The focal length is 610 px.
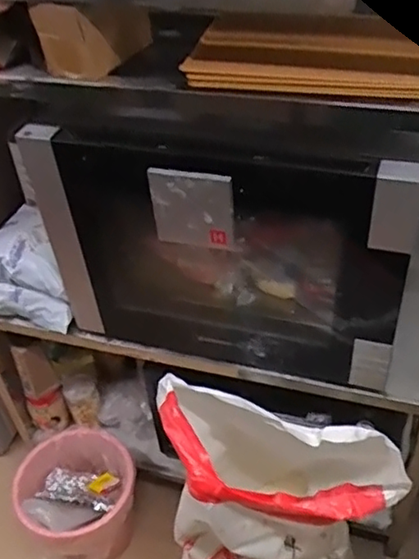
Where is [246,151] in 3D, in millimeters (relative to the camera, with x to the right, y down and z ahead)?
(51, -176, 853)

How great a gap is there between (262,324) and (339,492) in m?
0.368

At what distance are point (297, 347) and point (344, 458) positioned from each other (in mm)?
280

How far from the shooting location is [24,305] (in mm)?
1211

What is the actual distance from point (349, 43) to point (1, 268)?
0.743 metres

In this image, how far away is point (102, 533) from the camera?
1298 mm

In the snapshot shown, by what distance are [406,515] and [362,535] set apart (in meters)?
0.110

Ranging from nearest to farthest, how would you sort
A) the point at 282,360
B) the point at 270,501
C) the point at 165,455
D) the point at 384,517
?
the point at 270,501
the point at 282,360
the point at 384,517
the point at 165,455

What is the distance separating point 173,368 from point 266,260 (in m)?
0.291

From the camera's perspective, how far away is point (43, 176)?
979 mm

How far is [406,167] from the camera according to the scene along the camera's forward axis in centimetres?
77.5

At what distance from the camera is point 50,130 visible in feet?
2.974

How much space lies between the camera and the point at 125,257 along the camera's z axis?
1081 mm

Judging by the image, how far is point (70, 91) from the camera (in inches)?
33.77

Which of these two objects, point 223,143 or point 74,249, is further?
point 74,249

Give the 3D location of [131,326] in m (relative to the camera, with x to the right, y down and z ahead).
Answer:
(-0.150, 0.091, 1.166)

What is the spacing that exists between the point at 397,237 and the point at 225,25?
0.378m

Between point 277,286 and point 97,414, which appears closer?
point 277,286

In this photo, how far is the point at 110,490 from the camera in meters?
1.397

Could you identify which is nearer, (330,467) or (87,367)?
(330,467)

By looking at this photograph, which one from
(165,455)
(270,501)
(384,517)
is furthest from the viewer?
(165,455)

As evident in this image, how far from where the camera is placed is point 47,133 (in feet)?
2.980

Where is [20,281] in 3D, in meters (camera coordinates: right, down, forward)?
(-0.363, 0.005, 1.170)
